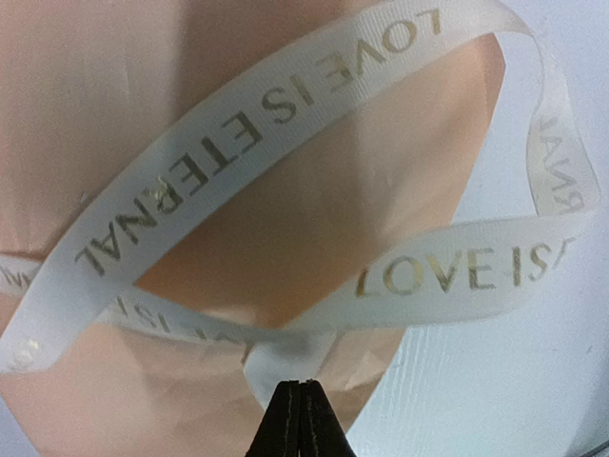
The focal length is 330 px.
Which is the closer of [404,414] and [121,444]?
[121,444]

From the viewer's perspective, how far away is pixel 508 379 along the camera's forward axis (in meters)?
0.15

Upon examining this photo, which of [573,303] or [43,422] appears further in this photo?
[573,303]

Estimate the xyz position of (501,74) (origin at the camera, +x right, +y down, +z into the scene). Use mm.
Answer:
(98, -74, 125)

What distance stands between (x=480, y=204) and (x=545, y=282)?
6.6 cm

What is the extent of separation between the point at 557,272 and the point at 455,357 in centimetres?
7.6

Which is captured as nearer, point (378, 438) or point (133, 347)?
point (133, 347)

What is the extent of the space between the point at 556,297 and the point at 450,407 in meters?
0.09

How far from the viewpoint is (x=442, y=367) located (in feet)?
0.48

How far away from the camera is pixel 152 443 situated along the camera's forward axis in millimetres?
121

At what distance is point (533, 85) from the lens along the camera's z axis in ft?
0.41

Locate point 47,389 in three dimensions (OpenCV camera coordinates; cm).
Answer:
(-11.9, 7.7, 11.2)

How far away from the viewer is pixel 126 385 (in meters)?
0.11

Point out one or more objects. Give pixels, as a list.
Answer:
- paper (314,219)
- ribbon (238,133)

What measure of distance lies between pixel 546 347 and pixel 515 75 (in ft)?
0.51

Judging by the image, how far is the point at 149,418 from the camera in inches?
4.62

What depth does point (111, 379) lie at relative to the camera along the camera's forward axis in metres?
0.11

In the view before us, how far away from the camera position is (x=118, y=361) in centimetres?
11.0
